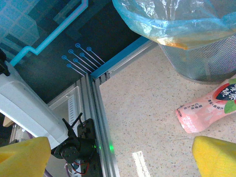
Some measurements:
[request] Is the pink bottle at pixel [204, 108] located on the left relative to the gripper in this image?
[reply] no
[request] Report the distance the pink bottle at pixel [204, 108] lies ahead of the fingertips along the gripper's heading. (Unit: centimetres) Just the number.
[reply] 15.7
